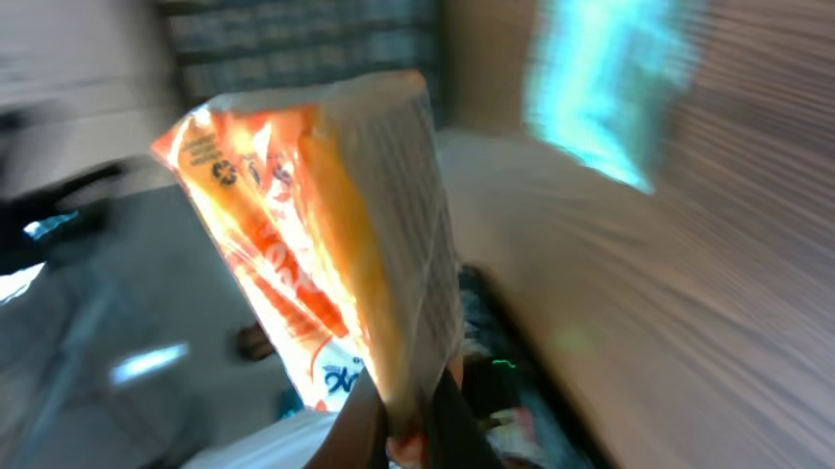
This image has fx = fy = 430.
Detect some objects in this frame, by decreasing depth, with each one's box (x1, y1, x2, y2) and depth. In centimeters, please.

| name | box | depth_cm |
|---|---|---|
| black crate | [158, 0, 444, 120] | 34.3 |
| light blue plastic package | [526, 0, 702, 193] | 19.8 |

